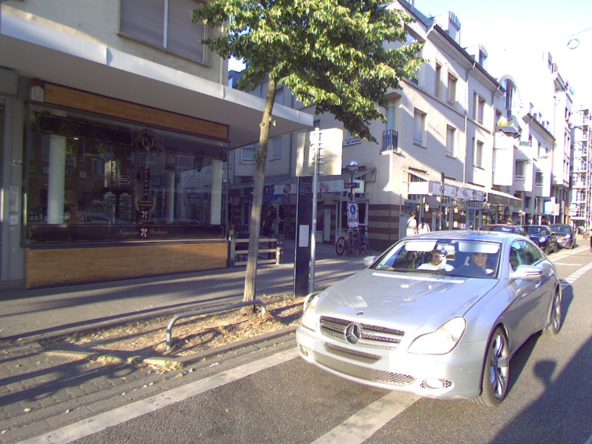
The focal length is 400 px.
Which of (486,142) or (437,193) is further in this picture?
(486,142)

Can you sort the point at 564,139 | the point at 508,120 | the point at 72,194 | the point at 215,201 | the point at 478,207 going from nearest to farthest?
the point at 215,201
the point at 72,194
the point at 478,207
the point at 508,120
the point at 564,139

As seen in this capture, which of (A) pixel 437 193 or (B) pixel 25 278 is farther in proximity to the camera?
(A) pixel 437 193

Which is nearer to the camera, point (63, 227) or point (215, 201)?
point (63, 227)

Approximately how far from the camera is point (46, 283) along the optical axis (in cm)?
738

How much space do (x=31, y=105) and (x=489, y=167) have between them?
26.6 meters

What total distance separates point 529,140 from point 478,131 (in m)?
11.2

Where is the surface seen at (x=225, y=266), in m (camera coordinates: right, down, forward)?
(-1.83, 1.10, 10.44)

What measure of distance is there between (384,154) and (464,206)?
28.7 feet

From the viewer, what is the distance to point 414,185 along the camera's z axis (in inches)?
721

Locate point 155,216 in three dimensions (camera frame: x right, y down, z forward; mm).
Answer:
(-4968, -178, 14228)

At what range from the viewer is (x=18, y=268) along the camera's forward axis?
7.17 m

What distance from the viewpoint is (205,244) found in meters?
10.0

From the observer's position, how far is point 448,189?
18.5 meters

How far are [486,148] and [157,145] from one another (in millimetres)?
23731

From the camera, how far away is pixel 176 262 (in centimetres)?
942

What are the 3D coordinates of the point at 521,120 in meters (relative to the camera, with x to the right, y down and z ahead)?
(18.68, -8.06, 33.30)

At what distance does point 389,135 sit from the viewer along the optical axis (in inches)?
718

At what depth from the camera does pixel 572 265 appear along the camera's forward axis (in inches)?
548

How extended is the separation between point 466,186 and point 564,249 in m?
7.57

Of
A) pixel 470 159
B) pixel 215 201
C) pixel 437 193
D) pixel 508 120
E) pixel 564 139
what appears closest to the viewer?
pixel 215 201

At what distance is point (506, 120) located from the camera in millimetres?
28021

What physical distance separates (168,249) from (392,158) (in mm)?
11187
